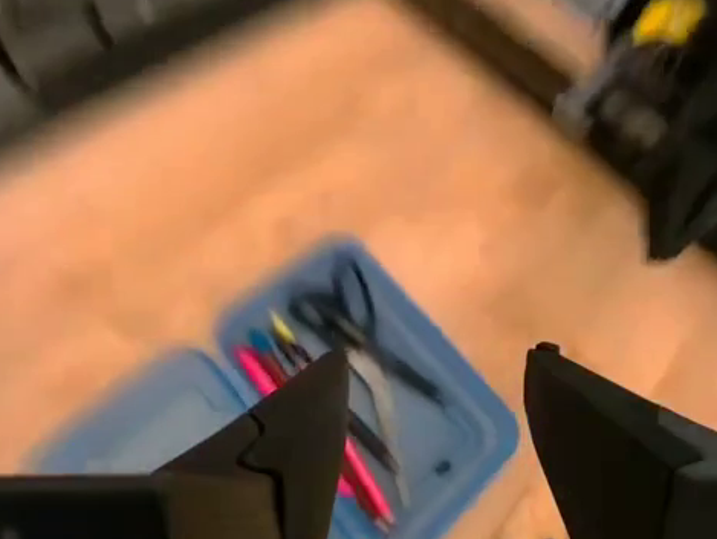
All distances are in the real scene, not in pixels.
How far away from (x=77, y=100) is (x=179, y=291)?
0.20 meters

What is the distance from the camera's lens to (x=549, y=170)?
49.2 cm

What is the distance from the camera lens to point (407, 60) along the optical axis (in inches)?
20.32

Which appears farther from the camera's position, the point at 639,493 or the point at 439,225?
the point at 439,225

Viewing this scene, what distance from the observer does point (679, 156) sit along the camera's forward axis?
0.30 metres

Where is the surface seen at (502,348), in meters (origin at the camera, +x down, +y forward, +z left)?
(0.066, 0.408, -0.121)

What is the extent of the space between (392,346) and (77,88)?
1.123ft

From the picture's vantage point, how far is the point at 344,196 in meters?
0.44

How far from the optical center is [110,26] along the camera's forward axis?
46.5 centimetres

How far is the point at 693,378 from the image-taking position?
427mm

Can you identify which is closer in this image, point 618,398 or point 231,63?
point 618,398

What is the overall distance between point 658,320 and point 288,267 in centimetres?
34.2

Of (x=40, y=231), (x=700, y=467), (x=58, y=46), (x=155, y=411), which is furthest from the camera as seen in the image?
(x=58, y=46)

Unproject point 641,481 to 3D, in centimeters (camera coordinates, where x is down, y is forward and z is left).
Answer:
(2.8, 6.3, -3.8)

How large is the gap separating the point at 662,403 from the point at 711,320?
10.9cm

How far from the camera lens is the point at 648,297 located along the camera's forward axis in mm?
453

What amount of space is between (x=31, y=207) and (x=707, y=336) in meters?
0.59

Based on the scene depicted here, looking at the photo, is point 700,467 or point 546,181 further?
point 546,181

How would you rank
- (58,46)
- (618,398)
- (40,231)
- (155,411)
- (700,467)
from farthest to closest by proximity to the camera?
(58,46) → (40,231) → (155,411) → (618,398) → (700,467)

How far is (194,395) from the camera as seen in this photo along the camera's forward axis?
0.36 m

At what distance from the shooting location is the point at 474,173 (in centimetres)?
47.4

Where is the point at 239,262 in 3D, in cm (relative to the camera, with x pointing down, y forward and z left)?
(-0.5, 40.1, 9.4)

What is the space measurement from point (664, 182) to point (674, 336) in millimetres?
206
